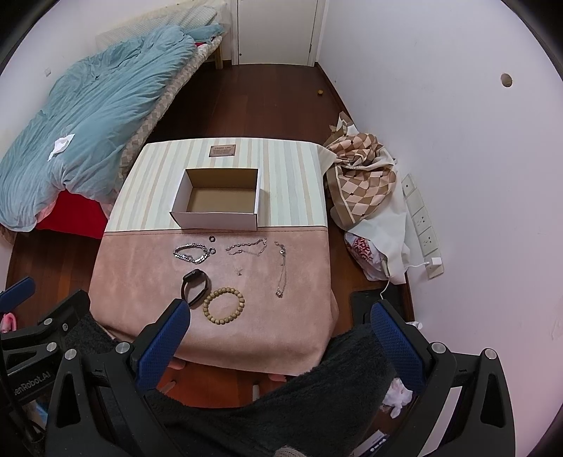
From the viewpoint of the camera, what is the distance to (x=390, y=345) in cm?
8.2

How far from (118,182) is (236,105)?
1.236 metres

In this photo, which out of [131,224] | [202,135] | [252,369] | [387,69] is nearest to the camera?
[252,369]

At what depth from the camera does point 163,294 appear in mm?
397

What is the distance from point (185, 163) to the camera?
1.803ft

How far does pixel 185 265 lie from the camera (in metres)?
0.428

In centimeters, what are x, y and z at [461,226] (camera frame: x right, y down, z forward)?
(59.2, -4.2, 52.3)

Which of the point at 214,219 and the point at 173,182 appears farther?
the point at 173,182

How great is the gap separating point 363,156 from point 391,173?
14.7 cm

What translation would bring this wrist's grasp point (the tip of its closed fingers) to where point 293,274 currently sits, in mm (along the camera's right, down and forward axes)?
(26, 36, 309)

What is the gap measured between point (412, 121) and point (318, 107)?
3.245 feet

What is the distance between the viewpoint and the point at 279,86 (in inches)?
63.15

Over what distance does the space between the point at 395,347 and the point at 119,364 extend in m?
0.111

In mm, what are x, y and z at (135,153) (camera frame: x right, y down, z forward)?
(-535, -319, 632)

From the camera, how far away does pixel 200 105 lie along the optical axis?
1.412 meters

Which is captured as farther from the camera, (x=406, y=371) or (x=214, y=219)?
(x=214, y=219)

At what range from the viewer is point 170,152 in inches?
22.34

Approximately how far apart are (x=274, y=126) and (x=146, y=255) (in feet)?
3.996

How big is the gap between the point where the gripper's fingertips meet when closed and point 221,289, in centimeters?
30.9

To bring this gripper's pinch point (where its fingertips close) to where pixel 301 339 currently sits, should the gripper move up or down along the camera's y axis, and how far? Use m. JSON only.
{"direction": "down", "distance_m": 0.154}

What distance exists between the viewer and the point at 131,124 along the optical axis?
1.787 feet

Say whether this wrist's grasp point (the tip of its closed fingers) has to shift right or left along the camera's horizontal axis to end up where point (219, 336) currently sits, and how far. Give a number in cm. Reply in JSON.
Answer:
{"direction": "left", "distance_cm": 11.6}

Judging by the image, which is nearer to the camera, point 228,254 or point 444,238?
point 228,254

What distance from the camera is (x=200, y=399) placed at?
2.088 ft

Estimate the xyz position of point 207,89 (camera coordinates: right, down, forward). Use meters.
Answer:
(-0.650, -1.346, 1.540)

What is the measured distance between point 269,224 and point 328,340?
0.920 ft

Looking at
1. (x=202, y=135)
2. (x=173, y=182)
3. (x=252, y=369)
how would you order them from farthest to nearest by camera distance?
1. (x=202, y=135)
2. (x=173, y=182)
3. (x=252, y=369)
